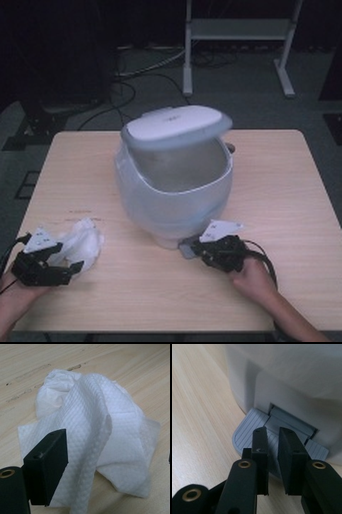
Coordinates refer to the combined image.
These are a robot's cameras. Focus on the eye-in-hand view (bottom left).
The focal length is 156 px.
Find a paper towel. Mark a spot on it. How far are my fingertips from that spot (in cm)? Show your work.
Where the fingertips would meet: pixel (118, 439), depth ≈ 11.4 cm
Paper towel: pixel (97, 410), depth ≈ 9.5 cm
Forward = object depth − fingertip depth = 9.5 − 11.4 = -1.9 cm
Right of the fingertips ≈ -1.5 cm
Down from the fingertips ≈ -1.9 cm
Total distance = √(forward² + right² + down²) = √((-1.9)² + (-1.5)² + (-1.9)²) = 3.1 cm
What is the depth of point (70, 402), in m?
0.131
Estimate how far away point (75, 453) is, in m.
0.099
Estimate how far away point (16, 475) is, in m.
0.061
